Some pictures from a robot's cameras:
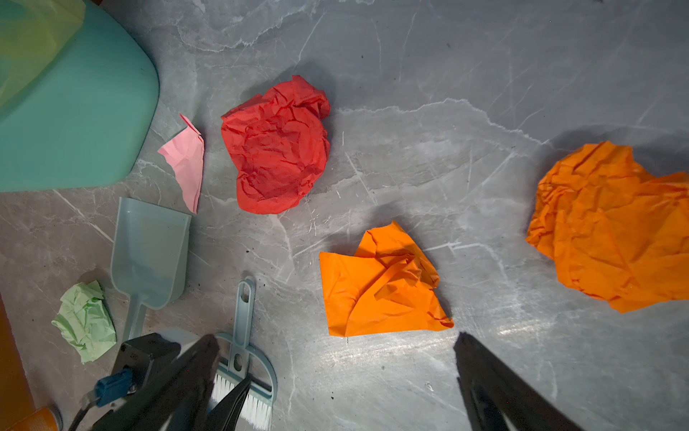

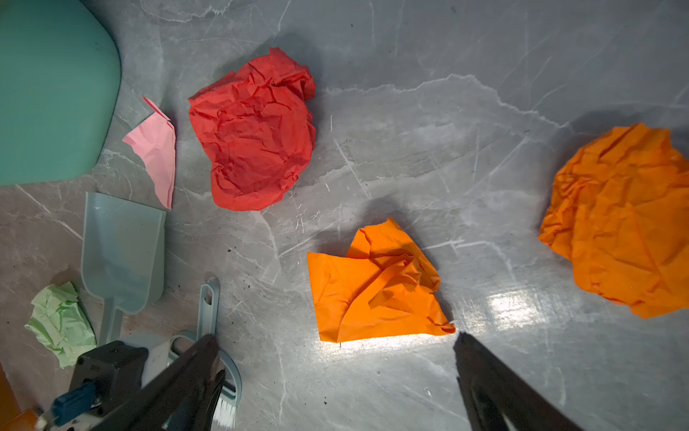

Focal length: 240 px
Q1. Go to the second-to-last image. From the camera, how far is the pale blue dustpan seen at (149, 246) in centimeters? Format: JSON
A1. {"result_cm": 33.0}

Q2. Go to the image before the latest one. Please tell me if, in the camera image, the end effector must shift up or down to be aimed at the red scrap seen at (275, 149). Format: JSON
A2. {"result": "up"}

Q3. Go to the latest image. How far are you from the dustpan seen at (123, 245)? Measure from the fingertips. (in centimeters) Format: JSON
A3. {"result_cm": 33.6}

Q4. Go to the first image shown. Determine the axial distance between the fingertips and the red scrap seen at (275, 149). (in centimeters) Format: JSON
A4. {"result_cm": 15.9}

